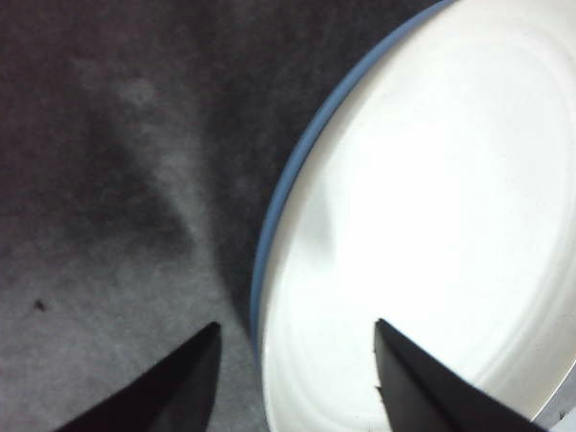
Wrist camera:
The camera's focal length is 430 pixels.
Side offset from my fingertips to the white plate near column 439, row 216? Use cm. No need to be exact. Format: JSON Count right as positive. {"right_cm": 6}
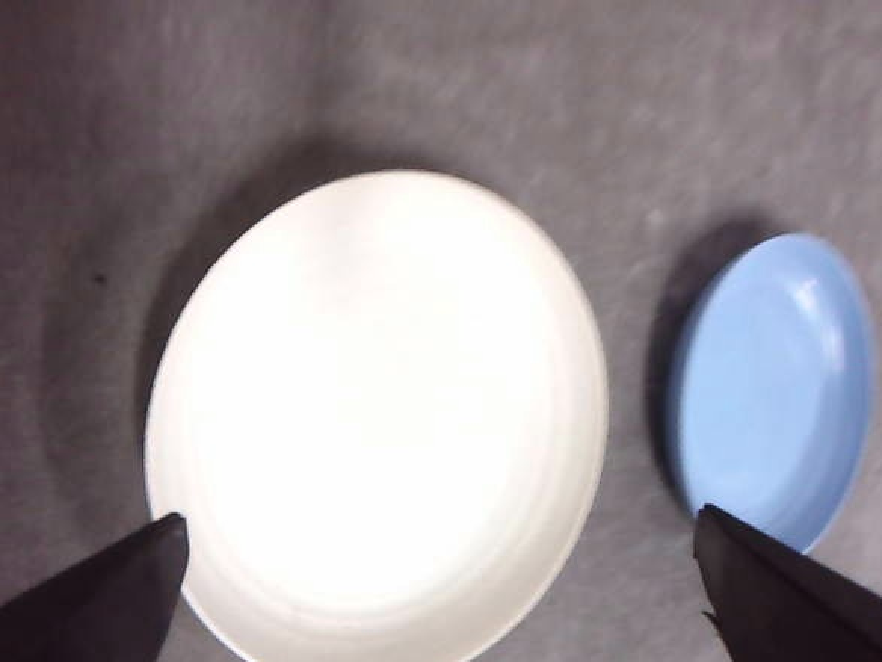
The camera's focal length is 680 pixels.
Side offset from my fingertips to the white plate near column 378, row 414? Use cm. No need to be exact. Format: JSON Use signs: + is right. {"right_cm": -3}
